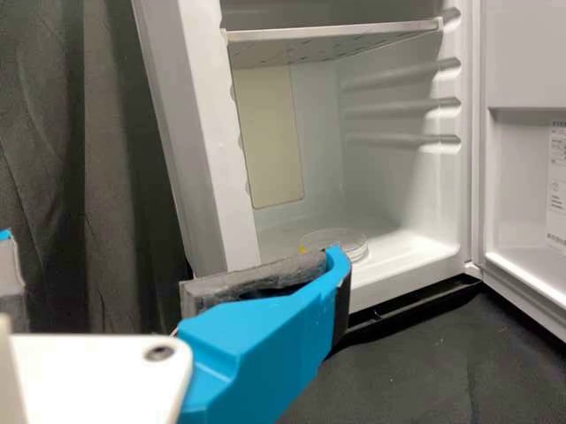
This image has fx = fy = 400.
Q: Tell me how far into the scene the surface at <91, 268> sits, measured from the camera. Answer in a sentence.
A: The camera is 30.2 inches from the surface at <91, 268>.
